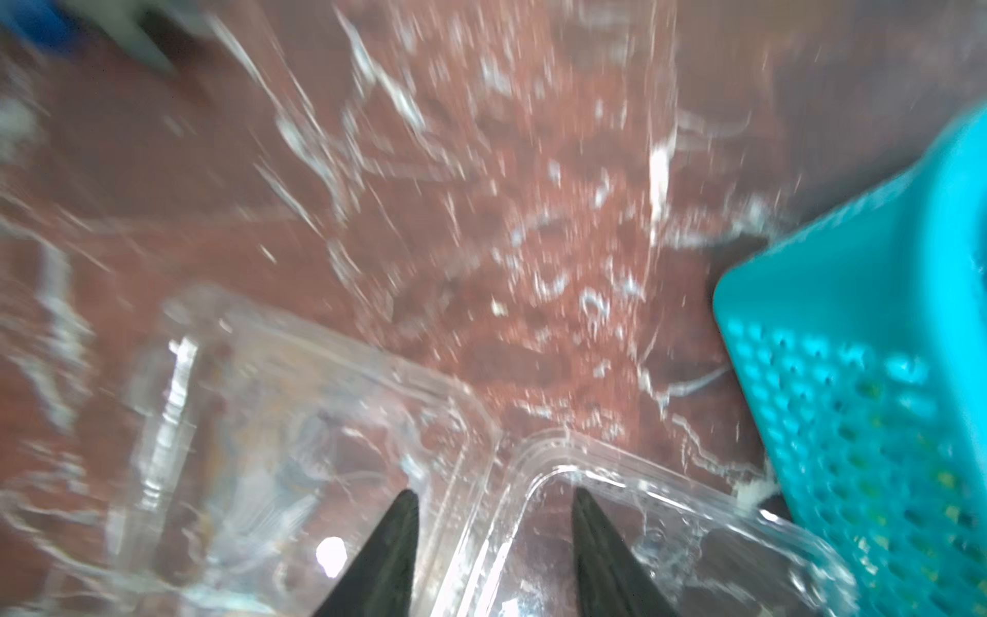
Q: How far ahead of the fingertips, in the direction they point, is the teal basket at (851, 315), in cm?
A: Around 2.9 cm forward.
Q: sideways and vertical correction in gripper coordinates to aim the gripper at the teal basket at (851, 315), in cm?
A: Go 10.8 cm right and 3.9 cm up.
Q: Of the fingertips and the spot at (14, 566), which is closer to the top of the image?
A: The fingertips are nearer the top of the image than the spot at (14, 566).
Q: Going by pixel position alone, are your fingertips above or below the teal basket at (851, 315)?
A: In the photo, the fingertips are below the teal basket at (851, 315).
